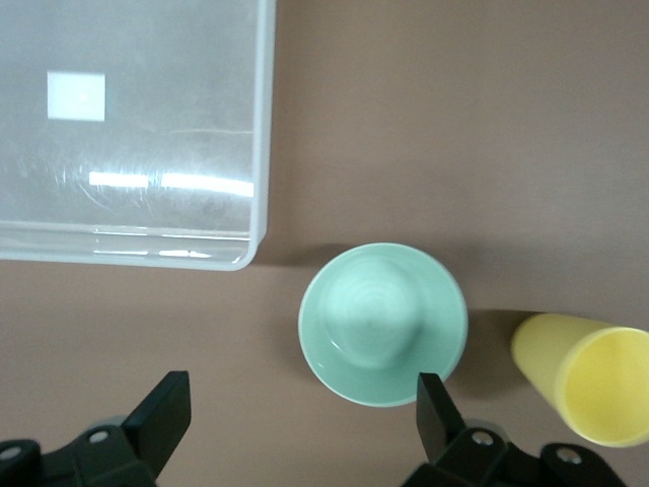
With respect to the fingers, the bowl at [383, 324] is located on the right.
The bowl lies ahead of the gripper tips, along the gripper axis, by 6 inches.
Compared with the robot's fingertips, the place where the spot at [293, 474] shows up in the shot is lower.
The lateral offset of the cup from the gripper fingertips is 8 inches right.
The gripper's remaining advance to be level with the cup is 5 inches.
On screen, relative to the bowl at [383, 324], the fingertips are lower.
